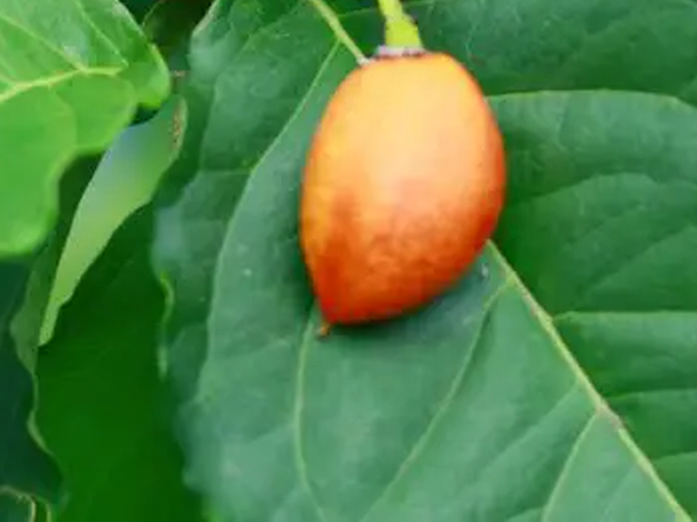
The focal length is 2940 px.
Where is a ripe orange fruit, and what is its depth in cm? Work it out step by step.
Pixel: (398, 187)
Opposite edges: (356, 322), (442, 55)
Size in pixels = √((442 - 356)² + (322 - 55)²) = 281 px
Real size ≈ 2.3 cm
Depth = focal length × real size / size in pixels = 2940 × 2.3 / 281 = 24.1 cm
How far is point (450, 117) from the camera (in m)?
0.24
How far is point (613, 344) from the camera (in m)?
0.24
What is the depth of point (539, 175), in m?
0.25
